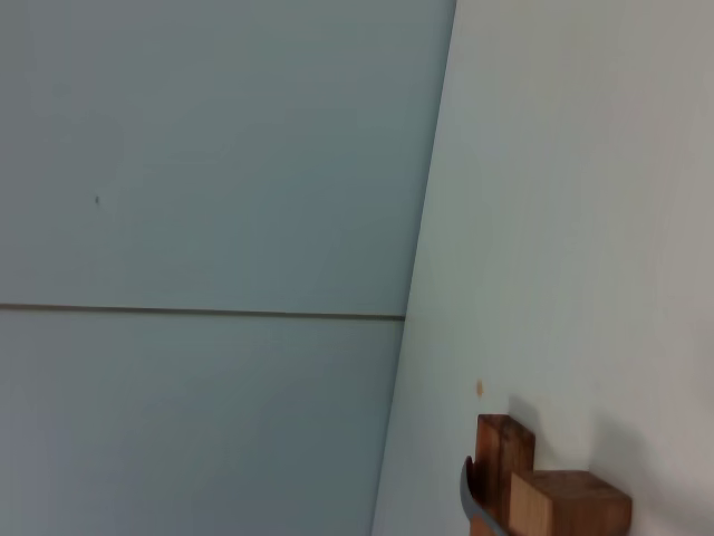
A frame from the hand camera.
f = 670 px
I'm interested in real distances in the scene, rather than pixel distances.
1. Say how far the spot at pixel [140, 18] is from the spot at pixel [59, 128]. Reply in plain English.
distance from the spot at pixel [140, 18] to the spot at pixel [59, 128] is roughly 9 centimetres
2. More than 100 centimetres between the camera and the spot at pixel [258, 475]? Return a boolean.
false
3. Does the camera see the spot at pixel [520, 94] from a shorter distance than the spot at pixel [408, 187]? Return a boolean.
true
